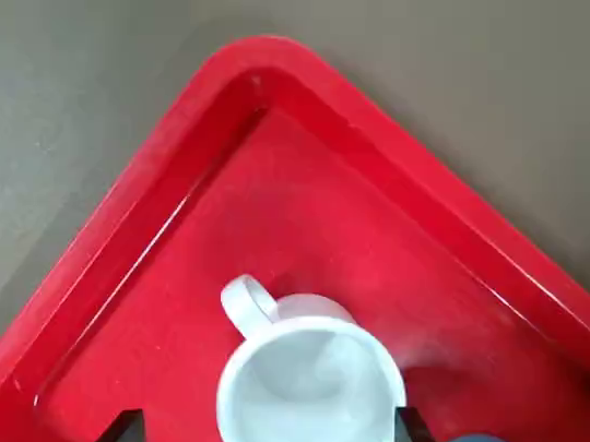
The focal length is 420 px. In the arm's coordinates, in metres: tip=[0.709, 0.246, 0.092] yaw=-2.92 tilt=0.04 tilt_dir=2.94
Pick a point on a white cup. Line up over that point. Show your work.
White cup: at (310, 390)
Spot straight below the gripper: (275, 352)
Gap right in the picture: about 0.018 m
Gap up in the picture: about -0.020 m
Picture right, in the arm's axes = (cos(yaw), sin(yaw)) = (cos(-2.92), sin(-2.92)) = (-0.976, -0.220)
Picture up, in the arm's axes = (-sin(yaw), cos(yaw)) = (0.220, -0.976)
Move = gap right * picture right + gap up * picture up = 0.018 * (-0.976, -0.220) + (-0.020) * (0.220, -0.976) = (-0.022, 0.016) m
Target = tip + move = (0.709, 0.246) + (-0.022, 0.016) = (0.687, 0.262) m
Length of the move = sqrt((-0.022)^2 + 0.016^2) = 0.027 m
Lined up before moving (within 0.02 m)? 0.027 >= 0.02, so no
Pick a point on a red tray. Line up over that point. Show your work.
Red tray: at (271, 175)
Spot straight below the gripper: (275, 352)
Gap right in the picture: about -0.001 m
Gap up in the picture: about 0.090 m
Picture right, in the arm's axes = (cos(yaw), sin(yaw)) = (cos(-2.92), sin(-2.92)) = (-0.976, -0.220)
Picture up, in the arm's axes = (-sin(yaw), cos(yaw)) = (0.220, -0.976)
Move = gap right * picture right + gap up * picture up = -0.001 * (-0.976, -0.220) + 0.090 * (0.220, -0.976) = (0.021, -0.088) m
Target = tip + move = (0.709, 0.246) + (0.021, -0.088) = (0.730, 0.158) m
Length of the move = sqrt(0.021^2 + (-0.088)^2) = 0.090 m
Lined up before moving (within 0.02 m)? 0.090 >= 0.02, so no
